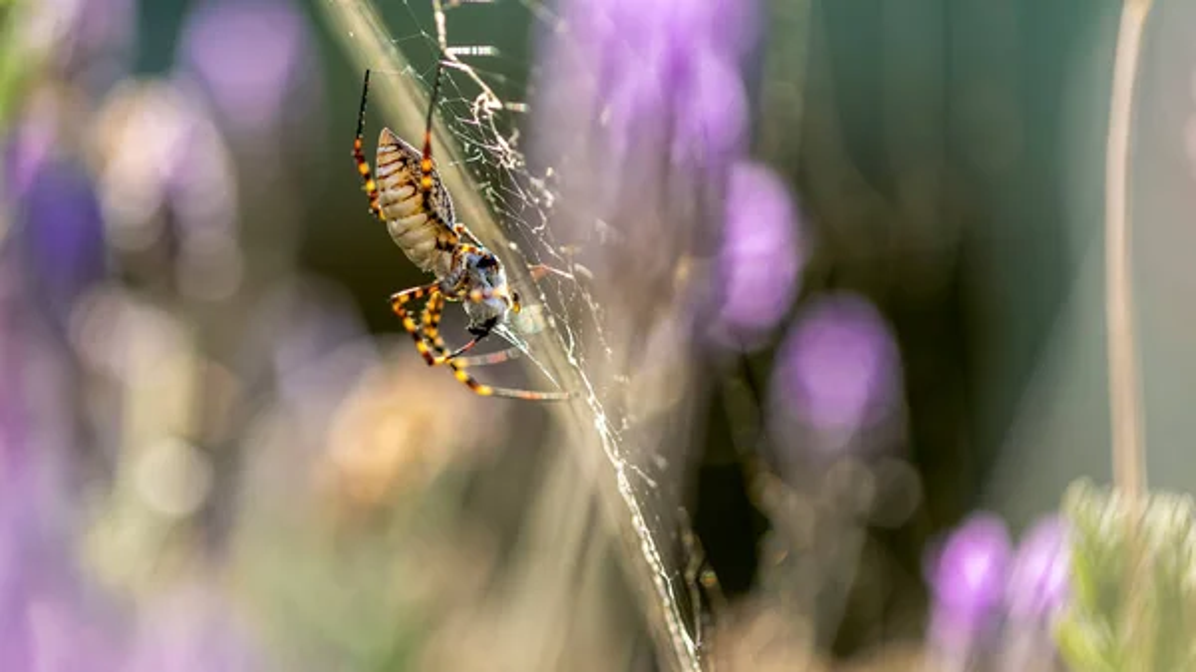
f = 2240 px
I'd like the distance from the camera to the spider at pixel x=437, y=252. Measure in millimeters.
It's roughly 214mm from the lens.
